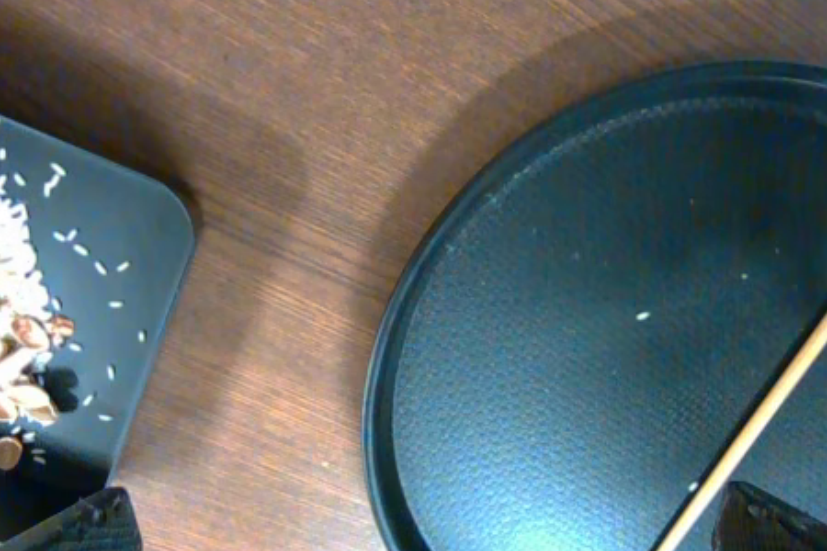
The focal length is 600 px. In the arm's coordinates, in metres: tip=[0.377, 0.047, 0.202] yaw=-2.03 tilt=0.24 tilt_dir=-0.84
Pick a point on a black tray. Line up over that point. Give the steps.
Black tray: pixel (633, 263)
Where the gripper would land: (393, 276)
Error right in the picture ≈ 0.125 m
Error up in the picture ≈ 0.007 m
Picture right, in the arm's axes = (cos(yaw), sin(yaw)) = (cos(-2.03), sin(-2.03)) = (-0.443, -0.896)
Picture up, in the arm's axes = (-sin(yaw), cos(yaw)) = (0.896, -0.443)
Move = error right × picture right + error up × picture up = 0.125 × (-0.443, -0.896) + 0.007 × (0.896, -0.443) = (-0.049, -0.115) m
Goal = tip + move = (0.377, 0.047) + (-0.049, -0.115) = (0.328, -0.068) m
Distance to move = √((-0.049)² + (-0.115)²) = 0.125 m
Lined up to begin with (within 0.02 m)? 0.125 ≥ 0.02, so no
